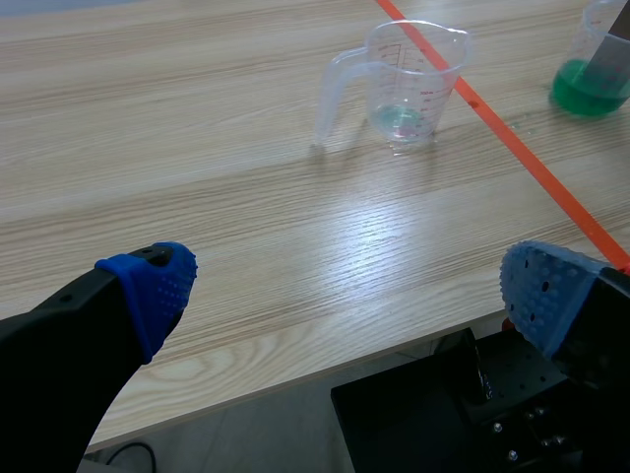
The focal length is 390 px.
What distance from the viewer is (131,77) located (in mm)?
453

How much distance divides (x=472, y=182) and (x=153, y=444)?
0.858m

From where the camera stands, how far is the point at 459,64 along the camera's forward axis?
0.343m

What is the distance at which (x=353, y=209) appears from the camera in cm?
34.5

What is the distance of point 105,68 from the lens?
1.519 feet

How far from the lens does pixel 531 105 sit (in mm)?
434

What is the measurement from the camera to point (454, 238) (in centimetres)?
32.8

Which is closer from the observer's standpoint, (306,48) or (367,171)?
(367,171)

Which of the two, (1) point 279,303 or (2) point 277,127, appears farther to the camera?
(2) point 277,127

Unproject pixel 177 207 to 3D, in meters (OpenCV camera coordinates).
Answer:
(-0.124, -0.032, 0.342)

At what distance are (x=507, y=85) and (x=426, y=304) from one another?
0.320m

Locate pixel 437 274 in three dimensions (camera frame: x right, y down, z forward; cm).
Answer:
(9.5, 2.4, 30.8)

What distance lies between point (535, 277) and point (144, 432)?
0.251 meters

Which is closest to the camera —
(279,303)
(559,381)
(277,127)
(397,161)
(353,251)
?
(279,303)

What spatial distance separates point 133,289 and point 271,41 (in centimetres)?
50.1

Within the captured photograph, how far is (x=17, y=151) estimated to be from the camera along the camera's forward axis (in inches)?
14.91

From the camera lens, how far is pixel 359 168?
1.228 feet

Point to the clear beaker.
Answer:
(591,80)
